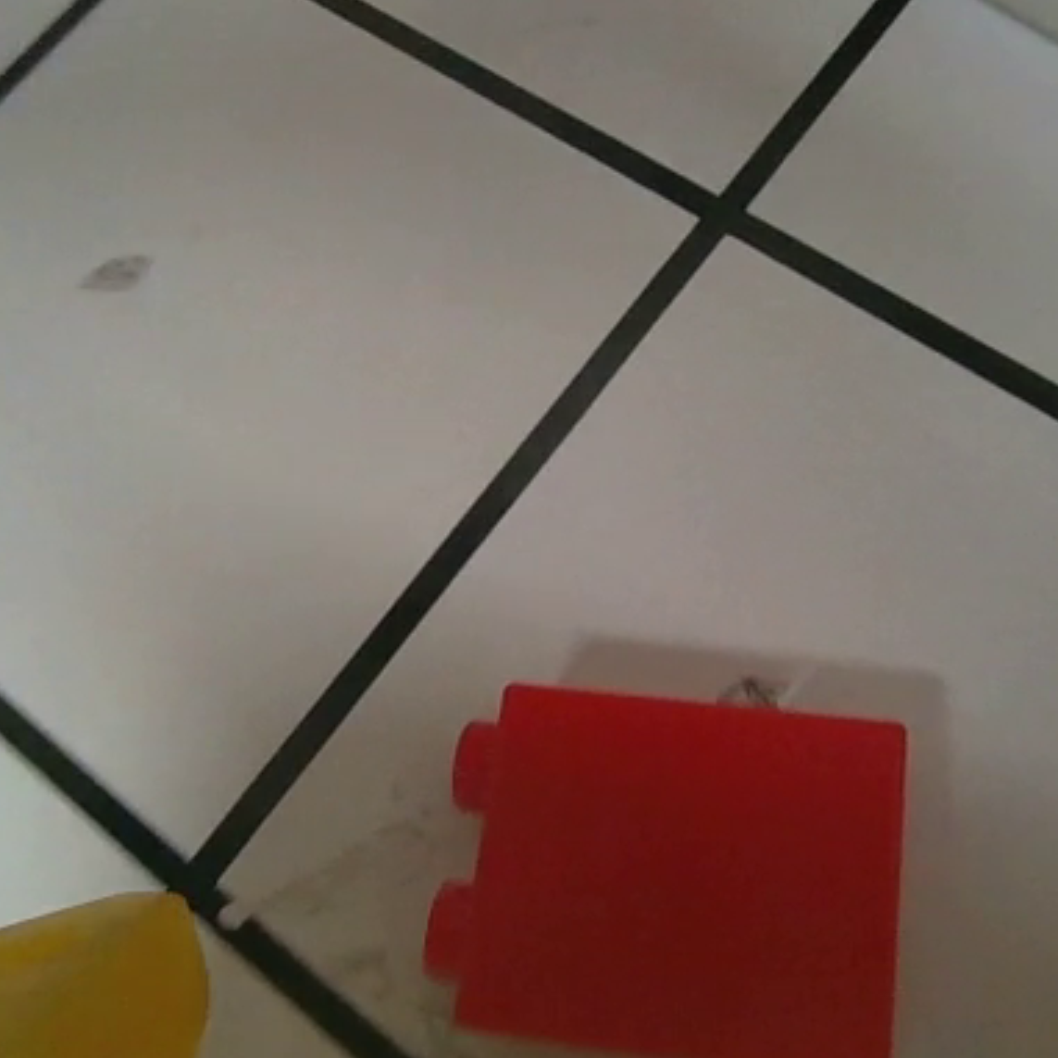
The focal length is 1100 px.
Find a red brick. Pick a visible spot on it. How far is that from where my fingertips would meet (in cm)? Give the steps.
Where the fingertips would meet: at (650, 946), depth ~ 9.3 cm
Red brick: at (684, 878), depth ~ 9.9 cm
Ahead = object depth - fingertip depth = 9.9 - 9.3 = 0.6 cm
Right of the fingertips ~ 0.3 cm
Down from the fingertips ~ -0.4 cm
Total distance = sqrt(ahead**2 + right**2 + down**2) = sqrt(0.6**2 + 0.3**2 + (-0.4)**2) = 0.8 cm
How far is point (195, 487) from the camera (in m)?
0.133
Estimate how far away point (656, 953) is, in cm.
9.7
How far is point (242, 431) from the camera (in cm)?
13.5
